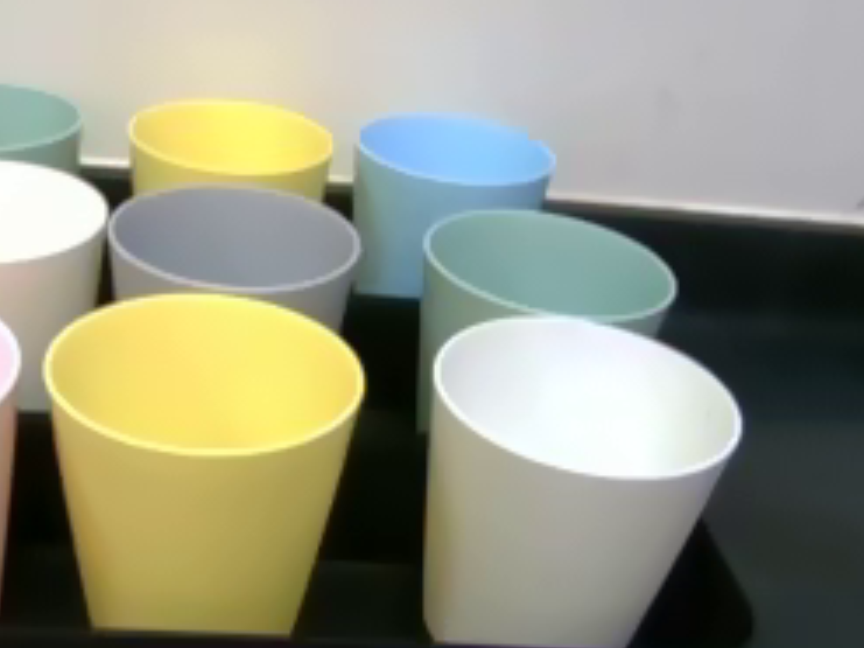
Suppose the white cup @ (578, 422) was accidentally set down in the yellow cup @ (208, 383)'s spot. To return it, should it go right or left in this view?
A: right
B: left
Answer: A: right
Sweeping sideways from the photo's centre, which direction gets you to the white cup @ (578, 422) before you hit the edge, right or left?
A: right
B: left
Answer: A: right
